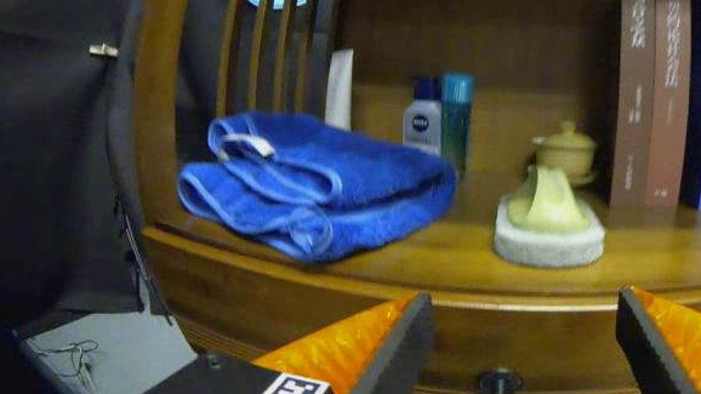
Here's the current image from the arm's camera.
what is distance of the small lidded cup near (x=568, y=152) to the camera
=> roughly 389 mm
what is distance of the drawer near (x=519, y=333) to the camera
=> roughly 193 mm
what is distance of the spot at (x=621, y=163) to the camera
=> roughly 313 mm
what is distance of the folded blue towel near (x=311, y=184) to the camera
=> roughly 277 mm
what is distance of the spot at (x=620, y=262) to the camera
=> roughly 211 mm
